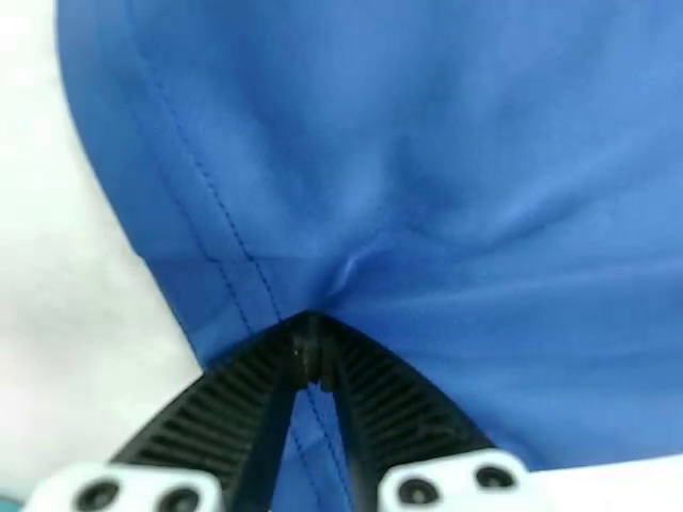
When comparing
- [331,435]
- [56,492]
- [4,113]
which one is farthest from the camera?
[331,435]

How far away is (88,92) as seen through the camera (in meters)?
0.096

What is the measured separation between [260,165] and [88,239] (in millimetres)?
43

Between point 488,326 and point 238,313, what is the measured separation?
0.063 meters

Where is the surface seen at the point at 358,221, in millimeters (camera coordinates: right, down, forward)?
(4, -8, 111)

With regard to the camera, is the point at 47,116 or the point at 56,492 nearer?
the point at 56,492

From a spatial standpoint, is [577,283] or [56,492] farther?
[577,283]

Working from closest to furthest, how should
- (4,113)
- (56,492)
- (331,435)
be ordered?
(56,492) < (4,113) < (331,435)

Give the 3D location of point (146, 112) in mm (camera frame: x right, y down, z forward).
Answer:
(-40, -29, 99)

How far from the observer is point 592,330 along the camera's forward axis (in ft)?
0.410

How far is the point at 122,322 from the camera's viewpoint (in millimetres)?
119

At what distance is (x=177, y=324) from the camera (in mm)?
119

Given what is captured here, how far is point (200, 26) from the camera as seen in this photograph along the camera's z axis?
9.4 cm

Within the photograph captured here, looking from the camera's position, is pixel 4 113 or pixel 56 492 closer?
pixel 56 492

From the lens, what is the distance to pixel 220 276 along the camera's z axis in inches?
4.45

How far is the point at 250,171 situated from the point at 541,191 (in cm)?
6.5

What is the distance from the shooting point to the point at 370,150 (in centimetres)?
10.5

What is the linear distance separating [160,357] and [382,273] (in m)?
0.060

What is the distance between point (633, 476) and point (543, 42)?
0.122 meters

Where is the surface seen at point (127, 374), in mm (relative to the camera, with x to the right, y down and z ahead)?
(-55, 31, 125)

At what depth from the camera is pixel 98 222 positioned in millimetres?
109

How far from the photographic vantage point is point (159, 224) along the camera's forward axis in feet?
0.352

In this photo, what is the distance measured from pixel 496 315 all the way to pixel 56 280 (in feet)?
0.352
